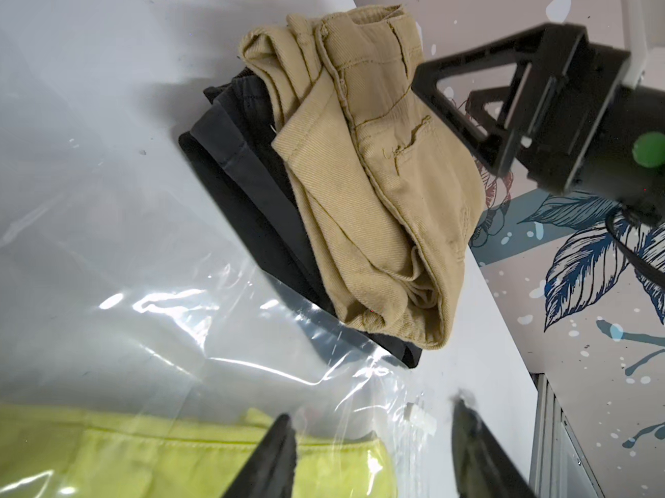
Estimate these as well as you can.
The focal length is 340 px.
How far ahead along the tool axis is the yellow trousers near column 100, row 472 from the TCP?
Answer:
7 millimetres in the pointing direction.
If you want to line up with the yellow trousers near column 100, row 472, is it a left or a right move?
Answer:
The yellow trousers near column 100, row 472? left.
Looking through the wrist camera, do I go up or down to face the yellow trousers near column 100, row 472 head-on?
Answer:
Direction: down.
